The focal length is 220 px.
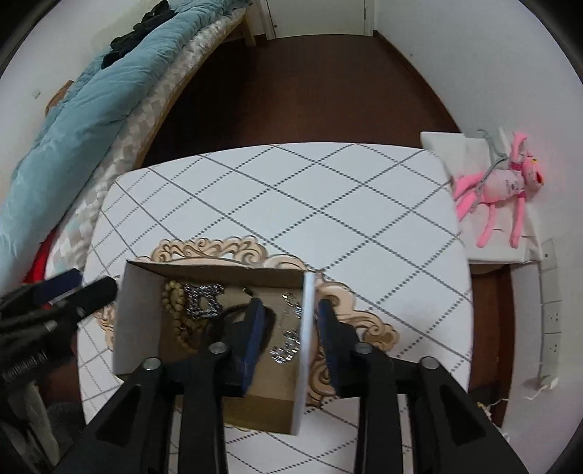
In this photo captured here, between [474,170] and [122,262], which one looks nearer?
[122,262]

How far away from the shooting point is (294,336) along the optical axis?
0.198m

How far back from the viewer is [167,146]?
961 millimetres

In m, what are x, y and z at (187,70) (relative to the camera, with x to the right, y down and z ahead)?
(-0.351, -0.613, 0.534)

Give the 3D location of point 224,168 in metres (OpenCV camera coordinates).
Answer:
(-0.087, -0.106, 0.277)

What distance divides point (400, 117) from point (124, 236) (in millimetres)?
1116

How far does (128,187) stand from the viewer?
305mm

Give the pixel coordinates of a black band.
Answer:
(233, 314)

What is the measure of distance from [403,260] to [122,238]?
37.4 cm

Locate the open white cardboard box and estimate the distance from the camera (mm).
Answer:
[138, 321], 185 mm

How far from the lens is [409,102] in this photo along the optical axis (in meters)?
0.856

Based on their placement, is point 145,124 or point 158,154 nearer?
point 145,124

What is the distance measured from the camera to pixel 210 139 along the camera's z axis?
3.012ft

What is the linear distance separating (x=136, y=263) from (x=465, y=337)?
0.342 metres

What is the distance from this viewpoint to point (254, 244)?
237 millimetres

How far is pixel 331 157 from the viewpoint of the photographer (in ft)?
0.848

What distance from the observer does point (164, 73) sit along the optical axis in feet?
1.489

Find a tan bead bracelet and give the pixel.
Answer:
[175,310]

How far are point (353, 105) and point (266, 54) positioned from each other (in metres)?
0.915

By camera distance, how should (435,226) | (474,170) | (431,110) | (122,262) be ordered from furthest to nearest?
(431,110) > (474,170) > (122,262) > (435,226)
